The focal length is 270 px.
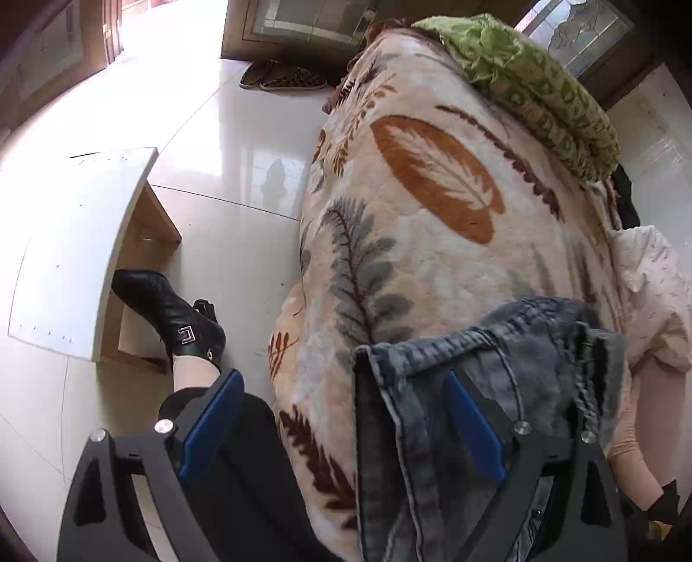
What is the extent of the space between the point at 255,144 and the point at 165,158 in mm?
265

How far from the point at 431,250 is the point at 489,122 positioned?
260 millimetres

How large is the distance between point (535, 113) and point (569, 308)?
15.88 inches

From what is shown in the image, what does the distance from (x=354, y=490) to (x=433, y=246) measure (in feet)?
0.54

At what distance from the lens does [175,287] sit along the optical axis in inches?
18.47

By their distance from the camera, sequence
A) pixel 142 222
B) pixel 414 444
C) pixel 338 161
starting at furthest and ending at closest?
pixel 142 222 → pixel 338 161 → pixel 414 444

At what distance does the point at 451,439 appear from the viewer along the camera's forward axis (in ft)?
0.31

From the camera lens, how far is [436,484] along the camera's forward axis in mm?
90

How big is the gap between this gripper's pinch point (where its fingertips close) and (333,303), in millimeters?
68

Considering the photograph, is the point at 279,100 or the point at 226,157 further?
the point at 279,100

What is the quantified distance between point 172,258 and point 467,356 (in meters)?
0.57

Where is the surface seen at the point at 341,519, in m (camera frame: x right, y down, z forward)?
(-0.001, 0.137, 0.121)

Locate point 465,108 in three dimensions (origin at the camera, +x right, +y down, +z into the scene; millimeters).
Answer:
(157, -241, 250)

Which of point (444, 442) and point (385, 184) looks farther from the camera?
point (385, 184)

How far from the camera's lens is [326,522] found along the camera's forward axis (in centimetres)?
12.4

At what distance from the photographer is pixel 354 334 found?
0.527ft

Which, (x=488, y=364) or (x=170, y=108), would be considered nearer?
(x=488, y=364)

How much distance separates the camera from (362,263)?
0.569 ft

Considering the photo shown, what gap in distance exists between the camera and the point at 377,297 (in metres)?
0.16

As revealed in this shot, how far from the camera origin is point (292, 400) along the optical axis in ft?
0.67

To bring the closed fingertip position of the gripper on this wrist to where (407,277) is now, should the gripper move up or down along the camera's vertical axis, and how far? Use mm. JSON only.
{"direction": "up", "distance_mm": 47}

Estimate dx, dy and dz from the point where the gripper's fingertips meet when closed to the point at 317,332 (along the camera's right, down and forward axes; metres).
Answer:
(-0.020, -0.006, 0.079)

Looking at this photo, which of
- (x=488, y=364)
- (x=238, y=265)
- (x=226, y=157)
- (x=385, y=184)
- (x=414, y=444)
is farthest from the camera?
(x=226, y=157)

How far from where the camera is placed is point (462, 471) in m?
0.09

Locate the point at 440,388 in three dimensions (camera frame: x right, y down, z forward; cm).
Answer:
(4.3, 4.0, 10.5)

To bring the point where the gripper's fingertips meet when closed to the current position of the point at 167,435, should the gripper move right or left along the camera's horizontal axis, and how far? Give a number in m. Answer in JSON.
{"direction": "left", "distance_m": 0.054}

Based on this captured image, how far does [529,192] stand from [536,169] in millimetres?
85
